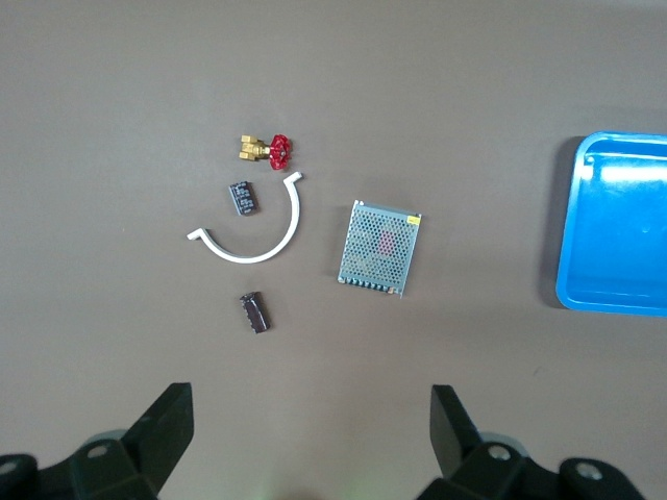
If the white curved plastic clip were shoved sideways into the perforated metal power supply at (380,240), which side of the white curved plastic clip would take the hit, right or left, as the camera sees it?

right

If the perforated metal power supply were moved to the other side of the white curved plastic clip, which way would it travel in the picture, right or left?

left

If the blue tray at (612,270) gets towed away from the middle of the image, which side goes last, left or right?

left

